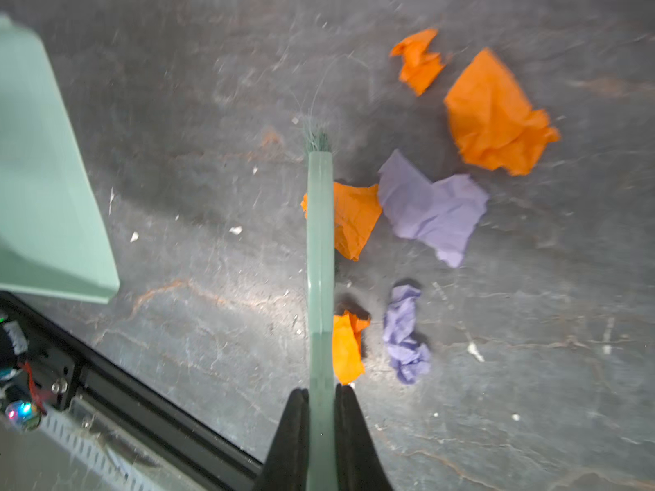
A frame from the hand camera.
Judging from the image, the paper scraps located at <497, 115> is about 78 mm long.
The camera is separated from the paper scraps located at <497, 115> by 179 mm.
